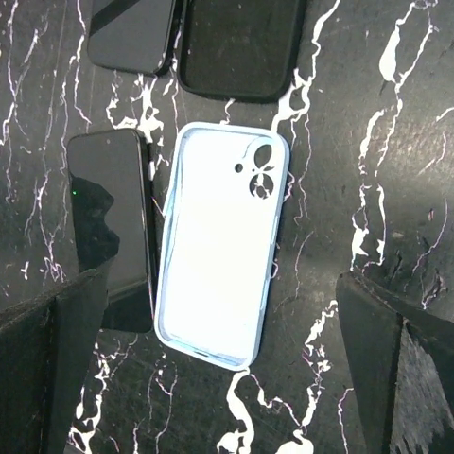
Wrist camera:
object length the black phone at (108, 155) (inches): 5.8
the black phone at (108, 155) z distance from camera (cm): 29.8
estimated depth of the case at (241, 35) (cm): 24.7
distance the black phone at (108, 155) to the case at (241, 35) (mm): 127
